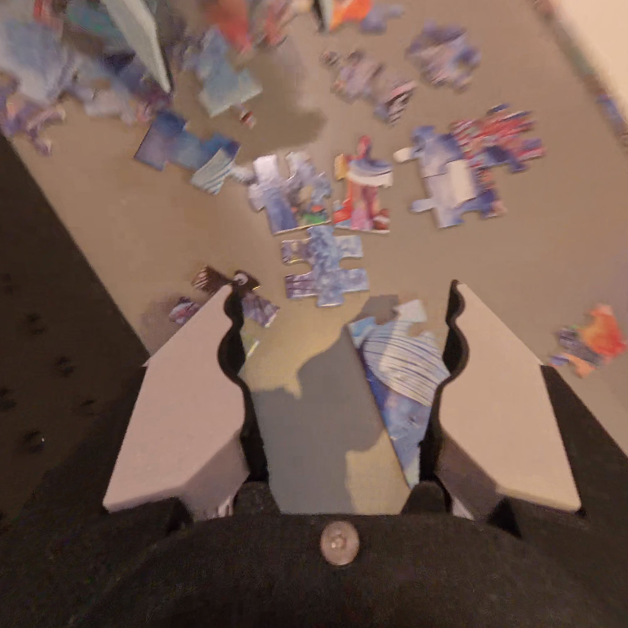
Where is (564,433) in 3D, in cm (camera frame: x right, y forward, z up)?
(5.3, 6.5, -2.5)

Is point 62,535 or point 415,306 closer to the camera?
point 62,535

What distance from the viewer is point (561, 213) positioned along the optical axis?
0.216 meters

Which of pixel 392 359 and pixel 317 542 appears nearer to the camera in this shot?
pixel 317 542

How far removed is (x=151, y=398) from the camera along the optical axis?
3.19 inches

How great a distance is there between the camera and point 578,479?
5.8 centimetres

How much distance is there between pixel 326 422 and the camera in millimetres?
182

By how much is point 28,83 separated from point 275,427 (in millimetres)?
222

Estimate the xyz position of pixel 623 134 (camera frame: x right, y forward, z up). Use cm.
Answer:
(23.4, 22.9, 13.5)

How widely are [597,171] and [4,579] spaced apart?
1.099 feet

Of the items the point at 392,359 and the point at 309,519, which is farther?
the point at 392,359

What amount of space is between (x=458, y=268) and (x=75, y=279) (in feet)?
0.680

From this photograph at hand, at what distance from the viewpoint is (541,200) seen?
0.215 meters

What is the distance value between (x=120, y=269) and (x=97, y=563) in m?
0.157

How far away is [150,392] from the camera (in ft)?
0.271

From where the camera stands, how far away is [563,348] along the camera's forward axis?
20.3 cm

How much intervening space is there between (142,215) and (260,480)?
151 millimetres

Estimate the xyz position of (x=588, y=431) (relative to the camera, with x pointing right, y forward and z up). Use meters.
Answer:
(0.059, 0.066, -0.025)

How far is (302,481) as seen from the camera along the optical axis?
0.177 metres

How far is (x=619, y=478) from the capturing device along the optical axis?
0.057 meters
